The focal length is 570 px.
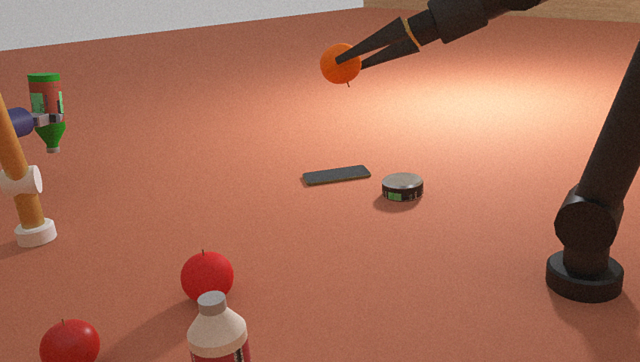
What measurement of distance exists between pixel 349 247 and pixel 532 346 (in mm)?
362

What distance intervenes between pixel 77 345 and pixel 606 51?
2518mm

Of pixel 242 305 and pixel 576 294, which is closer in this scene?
pixel 576 294

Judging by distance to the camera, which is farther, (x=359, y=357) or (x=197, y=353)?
(x=359, y=357)

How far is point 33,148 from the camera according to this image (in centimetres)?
174.1

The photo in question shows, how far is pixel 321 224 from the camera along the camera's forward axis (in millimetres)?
1083

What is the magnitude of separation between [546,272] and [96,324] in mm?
657

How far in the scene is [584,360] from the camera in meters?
0.676

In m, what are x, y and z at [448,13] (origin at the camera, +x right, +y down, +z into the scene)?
(0.185, -0.241, 0.821)

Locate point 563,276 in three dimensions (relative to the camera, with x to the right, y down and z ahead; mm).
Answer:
(336, 132, 789)

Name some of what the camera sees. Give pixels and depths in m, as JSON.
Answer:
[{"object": "phone", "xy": [336, 175], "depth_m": 1.302}, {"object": "bottle", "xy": [48, 104], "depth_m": 1.337}, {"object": "can", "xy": [402, 187], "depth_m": 1.139}]

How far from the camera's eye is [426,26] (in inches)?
32.62

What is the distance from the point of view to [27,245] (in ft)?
3.533

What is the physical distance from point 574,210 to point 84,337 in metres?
0.647

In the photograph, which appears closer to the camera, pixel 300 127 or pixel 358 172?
pixel 358 172

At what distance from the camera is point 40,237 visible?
107.9cm

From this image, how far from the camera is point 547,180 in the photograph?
3.933 ft

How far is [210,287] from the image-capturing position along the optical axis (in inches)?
32.33
